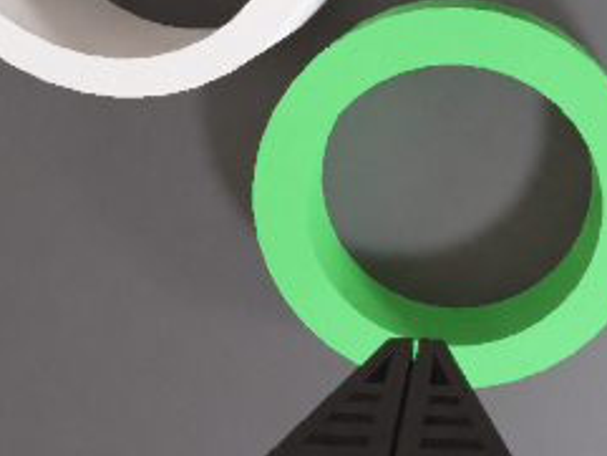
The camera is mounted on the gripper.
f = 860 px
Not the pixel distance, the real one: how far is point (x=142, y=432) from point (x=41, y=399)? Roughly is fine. 3 centimeters.
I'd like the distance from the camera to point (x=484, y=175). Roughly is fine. 23 centimeters.
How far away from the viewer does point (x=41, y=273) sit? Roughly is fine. 27 centimeters.
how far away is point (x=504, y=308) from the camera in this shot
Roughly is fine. 24 centimeters.
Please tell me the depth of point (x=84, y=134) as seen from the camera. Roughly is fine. 25 centimeters.
